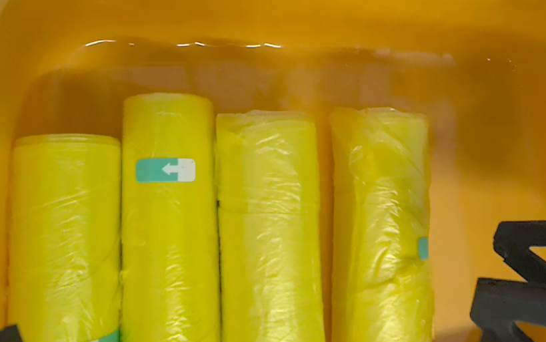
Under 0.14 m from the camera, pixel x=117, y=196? nope
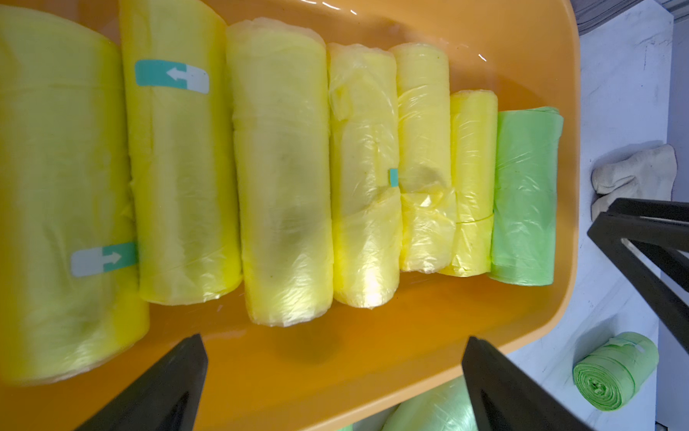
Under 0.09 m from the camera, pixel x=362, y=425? nope
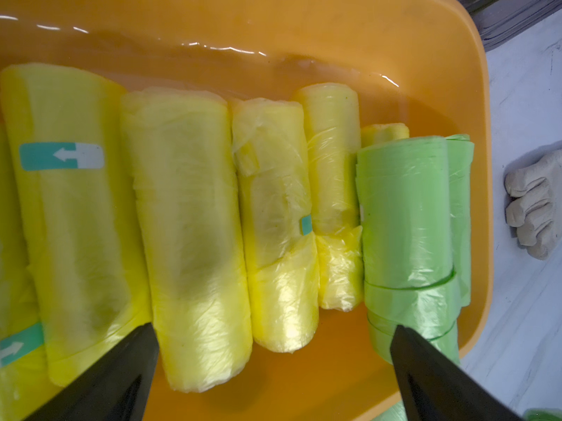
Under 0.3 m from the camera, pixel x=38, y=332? yep
